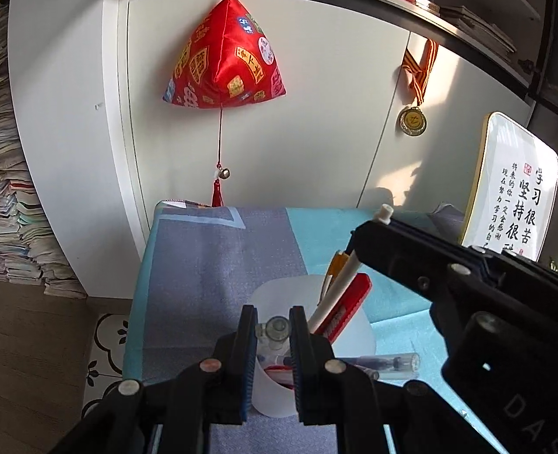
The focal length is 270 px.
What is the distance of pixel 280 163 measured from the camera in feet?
1.826

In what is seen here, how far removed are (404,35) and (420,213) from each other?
35.6 centimetres

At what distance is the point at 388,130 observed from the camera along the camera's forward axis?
20.78 inches

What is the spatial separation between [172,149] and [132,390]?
1.676ft

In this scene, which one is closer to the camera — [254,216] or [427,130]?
[254,216]

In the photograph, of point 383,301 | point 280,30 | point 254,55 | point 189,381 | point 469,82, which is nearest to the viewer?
point 189,381

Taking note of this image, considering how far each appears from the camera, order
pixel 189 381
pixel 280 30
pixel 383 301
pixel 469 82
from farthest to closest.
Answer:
pixel 469 82, pixel 280 30, pixel 383 301, pixel 189 381

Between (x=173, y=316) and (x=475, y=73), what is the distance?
0.752 m

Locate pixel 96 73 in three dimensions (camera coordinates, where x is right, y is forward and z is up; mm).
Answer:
(-292, 308, 256)

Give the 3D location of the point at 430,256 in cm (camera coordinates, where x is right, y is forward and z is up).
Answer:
(5.3, 8.2, -0.9)

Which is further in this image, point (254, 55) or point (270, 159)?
point (270, 159)

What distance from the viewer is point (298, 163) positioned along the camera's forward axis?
1.840 feet

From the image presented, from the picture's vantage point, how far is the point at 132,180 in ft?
1.684

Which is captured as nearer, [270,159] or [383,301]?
[383,301]

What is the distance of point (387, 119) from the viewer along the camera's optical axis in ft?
1.678

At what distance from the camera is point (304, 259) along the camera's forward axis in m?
0.299

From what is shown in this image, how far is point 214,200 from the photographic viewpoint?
460 millimetres

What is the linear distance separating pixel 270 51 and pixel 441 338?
43.9 centimetres

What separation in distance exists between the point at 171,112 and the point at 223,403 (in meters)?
0.500

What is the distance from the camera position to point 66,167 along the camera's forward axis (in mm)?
400

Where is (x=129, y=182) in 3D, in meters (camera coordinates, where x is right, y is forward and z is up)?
(-0.315, 0.500, 0.098)

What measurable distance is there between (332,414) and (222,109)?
0.495 m

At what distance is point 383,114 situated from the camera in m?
0.502
